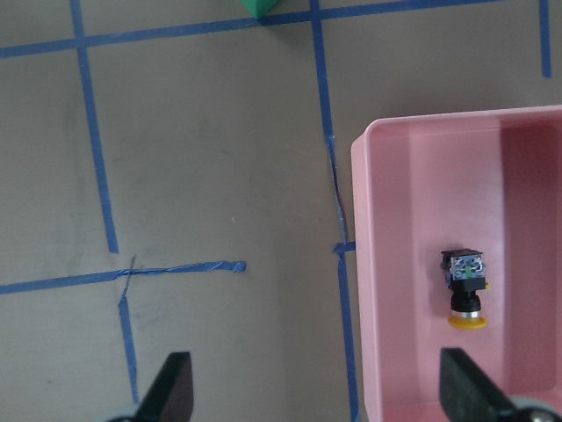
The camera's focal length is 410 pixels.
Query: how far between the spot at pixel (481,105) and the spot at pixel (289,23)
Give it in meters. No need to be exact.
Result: Best guess: 0.21 meters.
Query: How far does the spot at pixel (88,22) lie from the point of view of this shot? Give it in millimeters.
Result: That's 399 millimeters.
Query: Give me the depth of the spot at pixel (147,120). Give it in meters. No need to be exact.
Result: About 0.41 meters from the camera.
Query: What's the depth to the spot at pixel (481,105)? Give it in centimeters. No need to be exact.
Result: Estimated at 42 centimeters.
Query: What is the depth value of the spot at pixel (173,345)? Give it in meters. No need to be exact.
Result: Approximately 0.44 meters.
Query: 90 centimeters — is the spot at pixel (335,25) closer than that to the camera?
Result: yes
